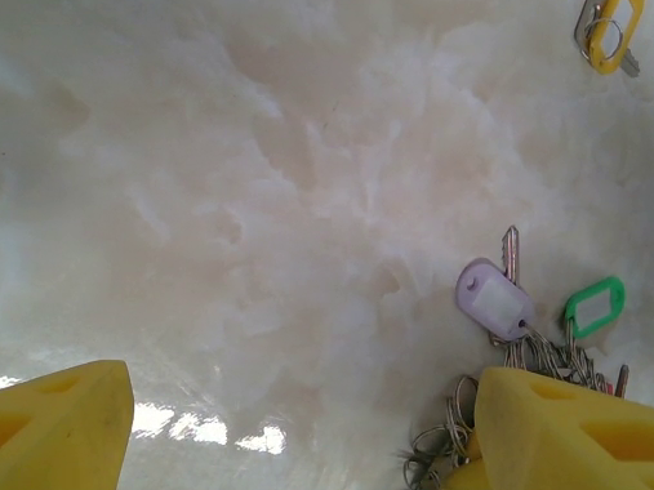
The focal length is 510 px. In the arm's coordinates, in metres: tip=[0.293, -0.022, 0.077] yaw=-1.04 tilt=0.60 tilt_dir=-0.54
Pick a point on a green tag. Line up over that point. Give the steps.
Green tag: at (595, 306)
Going straight down, the gripper lands at: (189, 284)
Gap right in the image ≈ 0.205 m
Gap up in the image ≈ -0.045 m
Image right, in the arm's axes = (cos(yaw), sin(yaw)) = (cos(-1.04), sin(-1.04)) = (0.506, -0.862)
Image up, in the arm's axes = (-sin(yaw), cos(yaw)) = (0.862, 0.506)
Move = gap right · image right + gap up · image up = 0.205 · (0.506, -0.862) + (-0.045) · (0.862, 0.506) = (0.065, -0.199) m
Goal = tip + move = (0.293, -0.022) + (0.065, -0.199) = (0.358, -0.221) m
Distance to move = √(0.065² + (-0.199)²) = 0.209 m
Lined up before moving (within 0.02 m)? 0.209 ≥ 0.02, so no
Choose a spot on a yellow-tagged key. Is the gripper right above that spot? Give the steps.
Yellow-tagged key: at (623, 5)
Going straight down, the gripper lands at: (189, 284)
Gap right in the image ≈ 0.195 m
Gap up in the image ≈ 0.097 m
Image right, in the arm's axes = (cos(yaw), sin(yaw)) = (cos(-1.04), sin(-1.04)) = (0.506, -0.862)
Image up, in the arm's axes = (-sin(yaw), cos(yaw)) = (0.862, 0.506)
Move = gap right · image right + gap up · image up = 0.195 · (0.506, -0.862) + 0.097 · (0.862, 0.506) = (0.182, -0.119) m
Goal = tip + move = (0.293, -0.022) + (0.182, -0.119) = (0.475, -0.141) m
Distance to move = √(0.182² + (-0.119)²) = 0.217 m
Lined up (within 0.02 m)? 0.217 ≥ 0.02, so no
